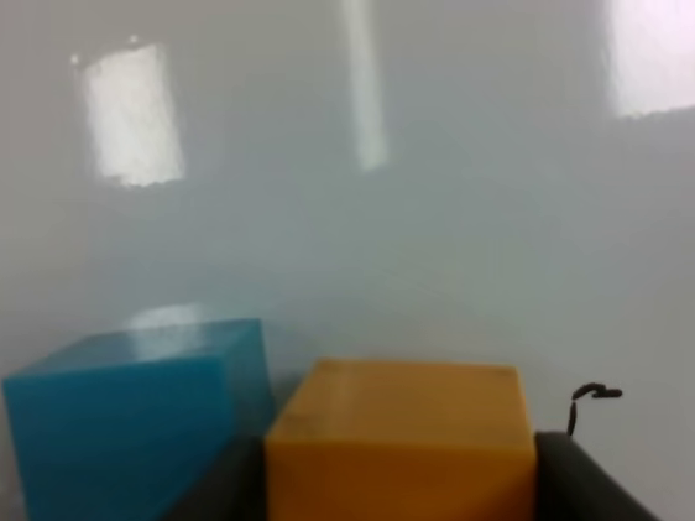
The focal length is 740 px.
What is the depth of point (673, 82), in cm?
16.8
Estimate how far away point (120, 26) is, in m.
0.166
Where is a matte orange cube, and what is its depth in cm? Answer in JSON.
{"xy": [401, 463], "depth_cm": 10.6}
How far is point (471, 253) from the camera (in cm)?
17.4
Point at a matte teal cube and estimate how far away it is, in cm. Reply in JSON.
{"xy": [124, 417], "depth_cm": 13.6}
